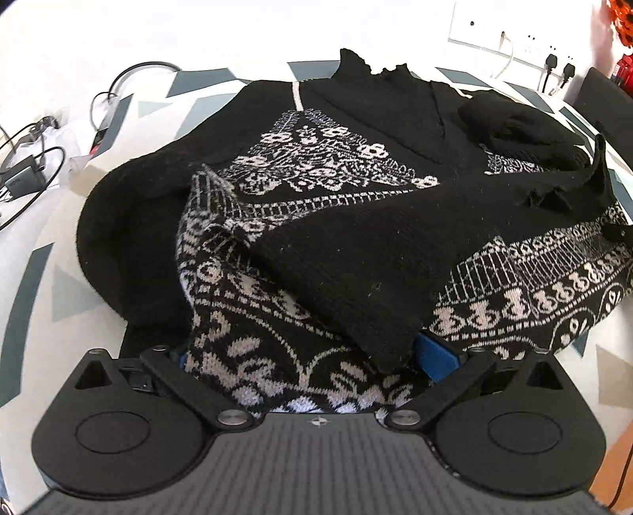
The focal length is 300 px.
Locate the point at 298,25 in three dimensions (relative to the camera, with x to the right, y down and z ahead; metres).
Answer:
(-0.035, -0.389, 0.378)

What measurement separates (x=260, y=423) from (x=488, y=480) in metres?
0.050

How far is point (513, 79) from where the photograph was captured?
1.429ft

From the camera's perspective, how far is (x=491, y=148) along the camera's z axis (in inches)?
10.24

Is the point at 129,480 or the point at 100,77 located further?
the point at 100,77

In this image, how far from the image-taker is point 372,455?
4.8 cm

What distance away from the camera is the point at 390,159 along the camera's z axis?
0.243m

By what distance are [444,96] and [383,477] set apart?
0.405m

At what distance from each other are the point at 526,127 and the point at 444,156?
12.0cm

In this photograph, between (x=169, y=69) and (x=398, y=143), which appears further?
(x=169, y=69)

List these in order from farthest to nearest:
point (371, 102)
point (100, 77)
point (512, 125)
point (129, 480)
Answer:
point (100, 77), point (371, 102), point (512, 125), point (129, 480)

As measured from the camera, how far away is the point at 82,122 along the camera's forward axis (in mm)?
329

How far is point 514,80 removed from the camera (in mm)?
437

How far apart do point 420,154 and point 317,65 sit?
293mm

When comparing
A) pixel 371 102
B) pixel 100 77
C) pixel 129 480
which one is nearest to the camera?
pixel 129 480

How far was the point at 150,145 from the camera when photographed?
0.286 m

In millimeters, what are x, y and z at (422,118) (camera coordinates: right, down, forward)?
(114, -158, 289)

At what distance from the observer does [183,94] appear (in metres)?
0.359

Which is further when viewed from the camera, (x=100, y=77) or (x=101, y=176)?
(x=100, y=77)

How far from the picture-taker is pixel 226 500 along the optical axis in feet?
0.119

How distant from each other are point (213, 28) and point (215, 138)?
296mm

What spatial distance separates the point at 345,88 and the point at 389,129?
10.7cm

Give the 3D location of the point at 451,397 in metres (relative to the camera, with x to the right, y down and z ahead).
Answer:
(0.034, 0.036, 0.066)
